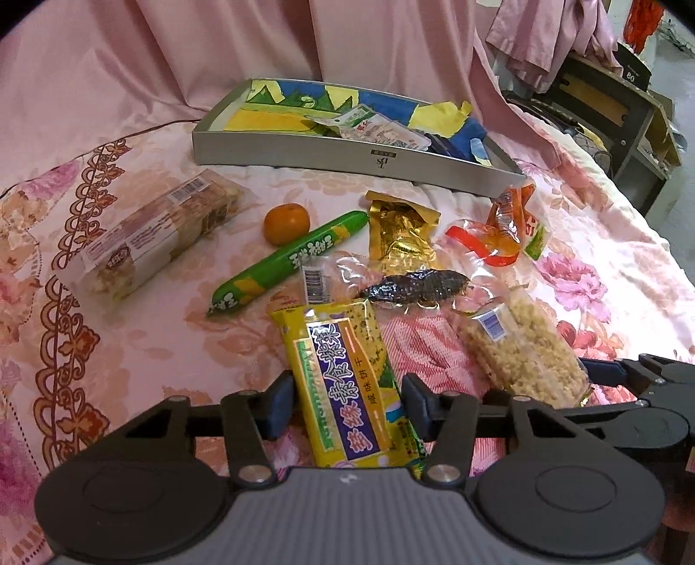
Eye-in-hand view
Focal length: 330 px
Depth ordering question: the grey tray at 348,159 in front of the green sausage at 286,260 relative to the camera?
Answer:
no
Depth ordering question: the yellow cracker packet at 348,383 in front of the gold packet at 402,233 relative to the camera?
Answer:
yes
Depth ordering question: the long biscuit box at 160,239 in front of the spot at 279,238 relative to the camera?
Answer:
yes
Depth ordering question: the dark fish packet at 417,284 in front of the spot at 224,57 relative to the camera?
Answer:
yes
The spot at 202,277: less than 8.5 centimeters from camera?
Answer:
no
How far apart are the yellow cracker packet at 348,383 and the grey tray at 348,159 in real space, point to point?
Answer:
8.6 inches
